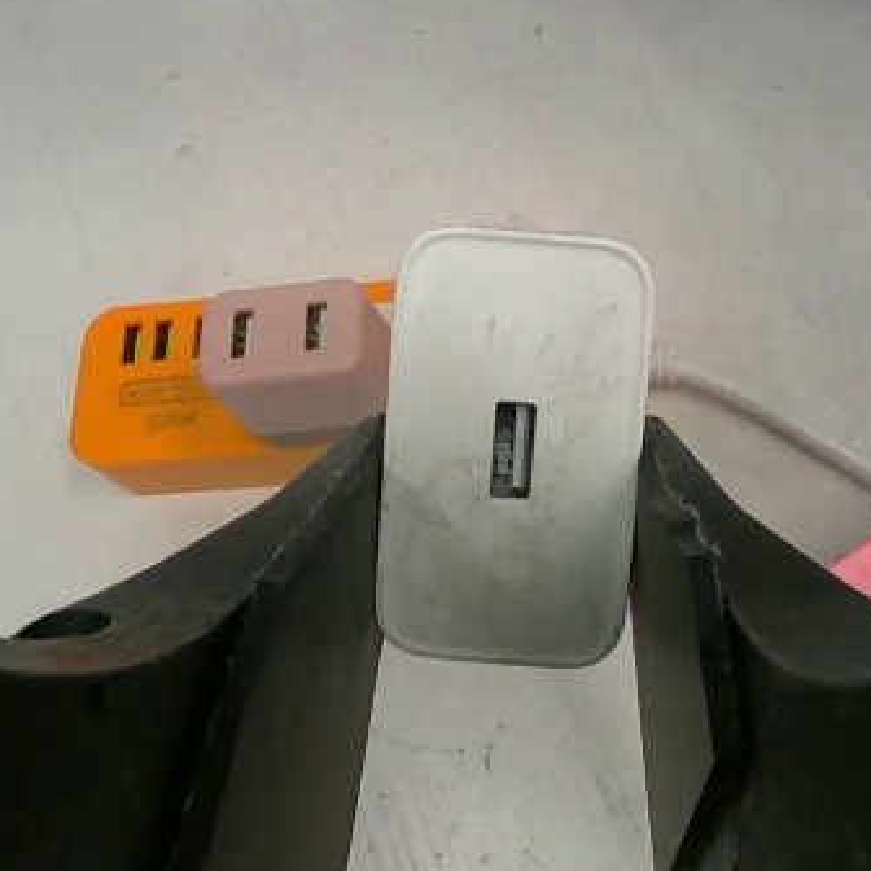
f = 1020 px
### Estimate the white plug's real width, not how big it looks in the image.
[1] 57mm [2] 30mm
2

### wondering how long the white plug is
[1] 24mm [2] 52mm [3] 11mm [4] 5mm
2

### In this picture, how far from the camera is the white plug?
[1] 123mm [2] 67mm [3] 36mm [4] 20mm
1

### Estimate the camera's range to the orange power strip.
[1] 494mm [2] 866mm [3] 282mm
3

